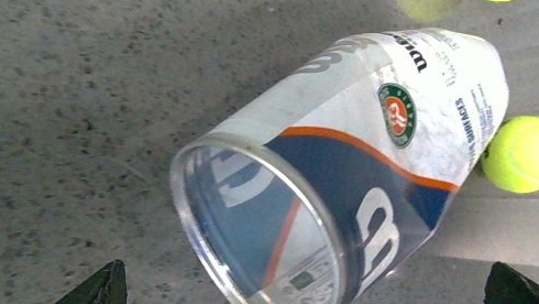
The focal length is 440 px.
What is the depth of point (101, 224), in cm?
14.9
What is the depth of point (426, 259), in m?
0.319
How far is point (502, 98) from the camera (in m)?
0.231
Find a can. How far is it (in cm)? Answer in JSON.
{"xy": [321, 184], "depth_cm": 12.6}
